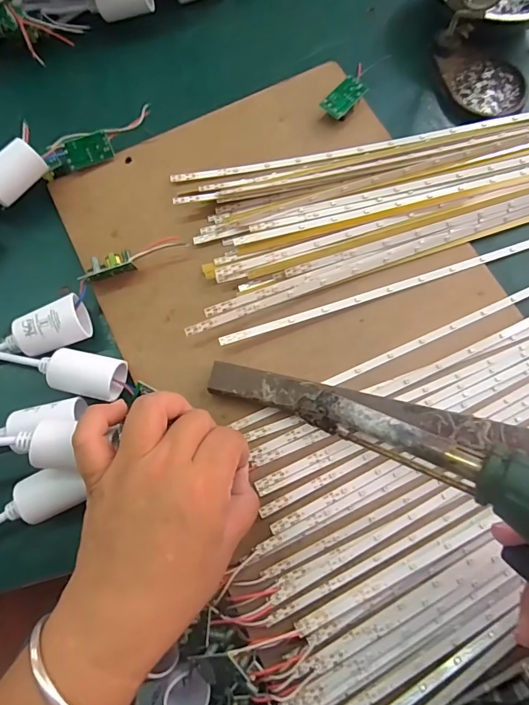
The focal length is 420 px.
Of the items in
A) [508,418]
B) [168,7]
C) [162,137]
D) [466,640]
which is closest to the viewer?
[466,640]

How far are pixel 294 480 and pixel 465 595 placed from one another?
0.121m

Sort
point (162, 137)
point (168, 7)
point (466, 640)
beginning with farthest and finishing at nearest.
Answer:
point (168, 7) → point (162, 137) → point (466, 640)

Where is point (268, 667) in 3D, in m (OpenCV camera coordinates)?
(0.002, 0.184, 0.253)

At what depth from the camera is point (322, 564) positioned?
264 millimetres

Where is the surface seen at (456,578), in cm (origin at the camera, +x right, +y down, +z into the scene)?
(11.7, 13.8, 26.0)

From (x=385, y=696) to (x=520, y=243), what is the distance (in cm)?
31.3

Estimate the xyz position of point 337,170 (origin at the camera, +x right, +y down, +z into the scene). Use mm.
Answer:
(56, -140, 318)

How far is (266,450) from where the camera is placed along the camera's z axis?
28.0 cm

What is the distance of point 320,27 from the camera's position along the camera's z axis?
36.5 centimetres

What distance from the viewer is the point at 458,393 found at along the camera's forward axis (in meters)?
0.286

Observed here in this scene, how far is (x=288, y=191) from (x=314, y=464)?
200 mm

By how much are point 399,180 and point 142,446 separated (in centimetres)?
26.2

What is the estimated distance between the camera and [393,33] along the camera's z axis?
0.355 meters

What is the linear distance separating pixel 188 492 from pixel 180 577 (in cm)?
3.8

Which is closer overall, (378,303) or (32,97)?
(378,303)

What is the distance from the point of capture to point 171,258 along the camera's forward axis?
0.312 metres

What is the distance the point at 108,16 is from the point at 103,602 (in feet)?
1.407

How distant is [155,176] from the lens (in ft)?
1.084

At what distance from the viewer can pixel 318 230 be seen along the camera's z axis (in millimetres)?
308

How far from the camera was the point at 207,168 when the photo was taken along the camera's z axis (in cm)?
33.0

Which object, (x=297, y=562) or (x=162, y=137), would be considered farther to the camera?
(x=162, y=137)
